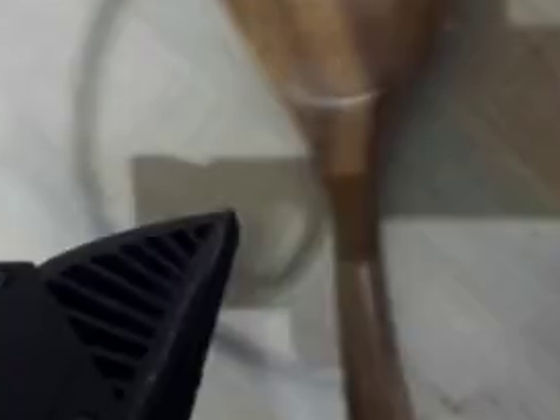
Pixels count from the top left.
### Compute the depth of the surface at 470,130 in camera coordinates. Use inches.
8.1 inches or so.

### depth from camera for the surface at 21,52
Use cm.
I'd say 22.3 centimeters.

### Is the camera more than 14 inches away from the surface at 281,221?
no

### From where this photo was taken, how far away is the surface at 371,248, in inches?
Somewhere near 8.7 inches.

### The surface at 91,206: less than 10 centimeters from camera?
no

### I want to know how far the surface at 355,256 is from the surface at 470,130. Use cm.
5.0 centimeters or so.

